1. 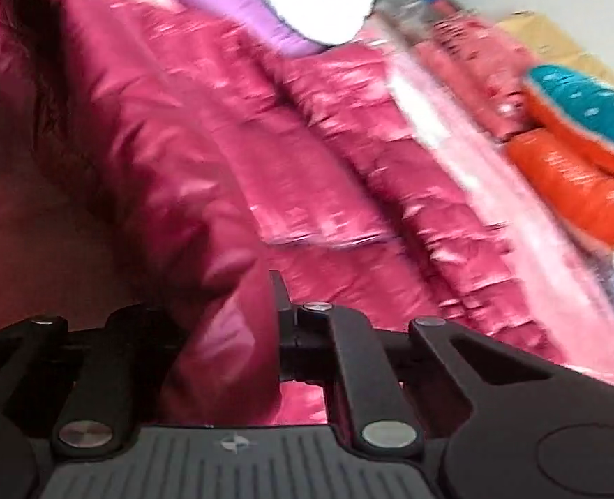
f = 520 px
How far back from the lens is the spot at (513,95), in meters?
1.58 m
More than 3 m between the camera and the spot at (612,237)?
no
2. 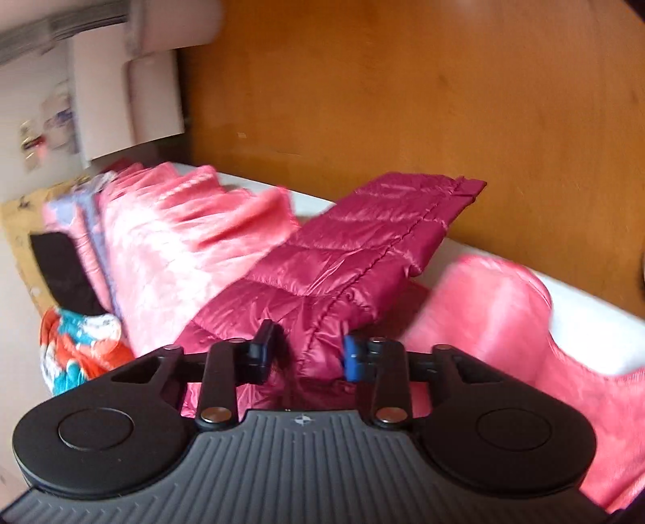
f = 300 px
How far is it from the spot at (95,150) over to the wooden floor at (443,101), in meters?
0.93 m
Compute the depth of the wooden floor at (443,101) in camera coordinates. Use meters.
0.37 m
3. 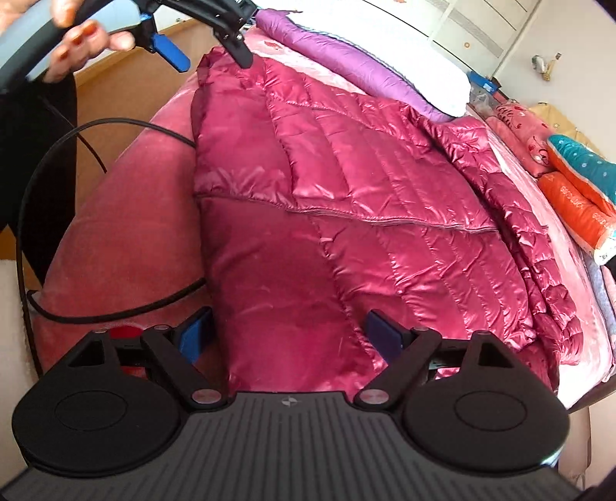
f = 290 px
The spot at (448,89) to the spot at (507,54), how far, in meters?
2.46 m
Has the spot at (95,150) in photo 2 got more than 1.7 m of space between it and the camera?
no
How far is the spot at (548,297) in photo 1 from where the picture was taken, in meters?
0.76 m
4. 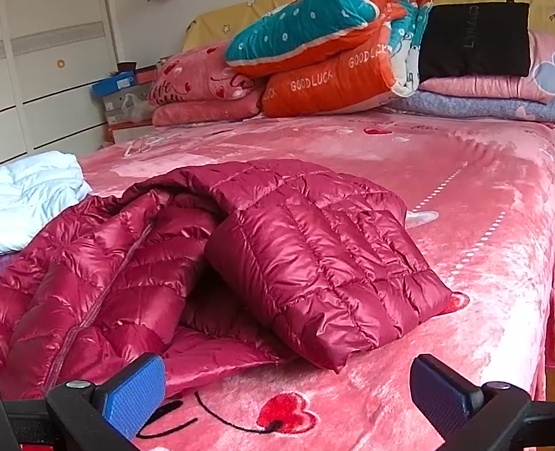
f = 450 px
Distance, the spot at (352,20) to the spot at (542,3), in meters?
0.70 m
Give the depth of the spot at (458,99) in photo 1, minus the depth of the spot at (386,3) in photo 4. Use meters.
0.49 m
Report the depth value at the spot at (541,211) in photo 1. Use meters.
1.27 m
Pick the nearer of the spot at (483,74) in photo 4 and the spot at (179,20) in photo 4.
the spot at (483,74) in photo 4
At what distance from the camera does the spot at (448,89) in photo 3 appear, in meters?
0.50 m
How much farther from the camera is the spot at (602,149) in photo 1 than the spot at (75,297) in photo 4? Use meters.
0.89 m
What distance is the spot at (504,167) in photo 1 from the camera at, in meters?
1.31 m
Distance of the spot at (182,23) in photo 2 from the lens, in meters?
0.52 m
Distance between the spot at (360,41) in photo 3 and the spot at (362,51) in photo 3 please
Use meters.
0.03 m
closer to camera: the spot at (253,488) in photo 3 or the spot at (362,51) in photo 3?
the spot at (253,488) in photo 3
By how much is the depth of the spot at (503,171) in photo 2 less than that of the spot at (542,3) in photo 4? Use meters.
0.82 m
